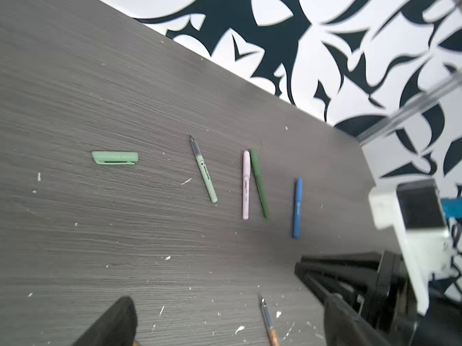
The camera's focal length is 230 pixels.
Input: Is the pale green pen at x=193, y=143 inside a full-height crop that spans from the image's right edge to the gripper?
Output: No
Input: If a function returns true when its first argument is farther from the camera, does `check(the dark green pen at x=253, y=151, the orange-brown pen at x=272, y=332)` return true?
Output: Yes
Input: Suppose a bug flipped the camera feed horizontally. Would the orange-brown pen at x=272, y=332 then show up to the left or right of the pale green pen at x=193, y=143?
Output: Left
Input: If I tell someone to run a cable straight from the camera to one object, which needs less cable, the orange-brown pen at x=272, y=332 or the dark green pen at x=253, y=151?
Output: The orange-brown pen
Input: If the orange-brown pen at x=272, y=332 were pushed farther away from the gripper in the camera view, which side of the gripper would it end up on, left or right?
Output: Right
Input: After a horizontal flip of this photo, the gripper would be on which side of the dark green pen at x=253, y=151: left or right?
Output: Right
